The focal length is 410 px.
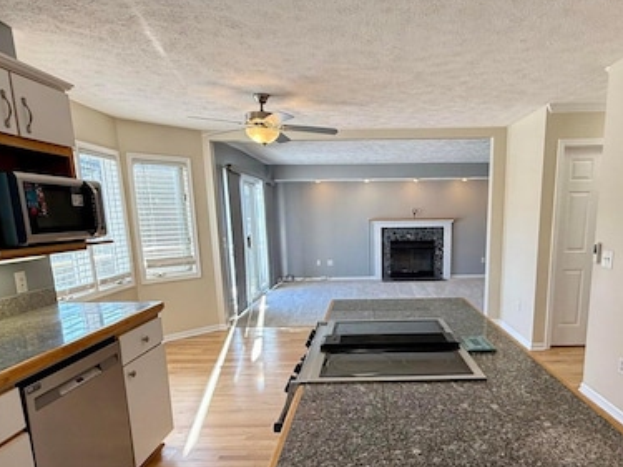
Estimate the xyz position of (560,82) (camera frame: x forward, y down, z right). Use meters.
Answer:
(3.05, -1.11, 1.89)

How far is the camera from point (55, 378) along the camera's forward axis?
65.4 inches

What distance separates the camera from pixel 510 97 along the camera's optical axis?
345cm

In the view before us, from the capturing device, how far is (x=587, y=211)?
3.75 m

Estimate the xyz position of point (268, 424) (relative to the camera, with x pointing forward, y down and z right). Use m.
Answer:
(2.71, 1.32, -0.28)

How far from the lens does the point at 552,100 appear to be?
11.6 ft

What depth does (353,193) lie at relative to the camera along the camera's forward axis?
881 cm

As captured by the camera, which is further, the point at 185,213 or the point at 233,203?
the point at 233,203

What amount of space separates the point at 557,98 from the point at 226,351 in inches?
155

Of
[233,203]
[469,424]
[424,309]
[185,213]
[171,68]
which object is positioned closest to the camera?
[469,424]

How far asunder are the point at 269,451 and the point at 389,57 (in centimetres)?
252

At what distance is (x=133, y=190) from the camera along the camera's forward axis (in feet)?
15.3

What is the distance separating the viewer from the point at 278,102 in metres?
3.82

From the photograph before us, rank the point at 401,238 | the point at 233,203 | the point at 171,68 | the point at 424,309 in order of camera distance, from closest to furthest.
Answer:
1. the point at 424,309
2. the point at 171,68
3. the point at 233,203
4. the point at 401,238

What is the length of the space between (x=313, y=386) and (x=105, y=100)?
3.55 meters

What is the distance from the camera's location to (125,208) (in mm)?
4572

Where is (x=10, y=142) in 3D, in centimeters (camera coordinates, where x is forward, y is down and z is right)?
(209, -36, -126)

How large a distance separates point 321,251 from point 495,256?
4650 millimetres

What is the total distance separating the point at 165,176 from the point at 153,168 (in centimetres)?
14

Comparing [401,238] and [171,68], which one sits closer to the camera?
[171,68]

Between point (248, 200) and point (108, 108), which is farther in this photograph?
point (248, 200)

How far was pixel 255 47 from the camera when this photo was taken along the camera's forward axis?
2.66 meters

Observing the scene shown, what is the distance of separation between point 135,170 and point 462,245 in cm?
646
